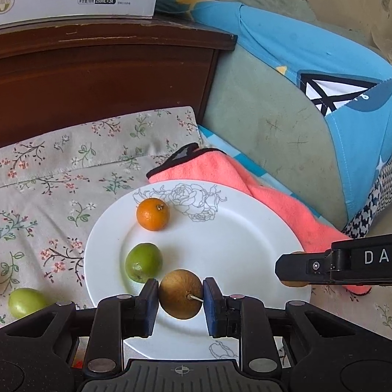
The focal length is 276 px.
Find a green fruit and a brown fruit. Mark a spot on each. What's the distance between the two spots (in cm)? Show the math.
Green fruit: at (142, 262), depth ~ 20.7 cm
Brown fruit: at (179, 292), depth ~ 13.6 cm
Difference in the image plane ~ 2.9 cm
Depth difference = 20.7 - 13.6 = 7.1 cm
Total distance = sqrt(difference in the image plane**2 + depth difference**2) = sqrt(2.9**2 + 7.1**2) = 7.7 cm
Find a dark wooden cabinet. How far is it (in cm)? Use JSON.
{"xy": [65, 85], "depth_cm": 29.6}
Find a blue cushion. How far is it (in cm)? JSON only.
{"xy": [331, 74], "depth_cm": 28.3}
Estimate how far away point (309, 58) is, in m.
0.297
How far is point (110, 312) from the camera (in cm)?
9.0
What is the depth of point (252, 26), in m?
0.348
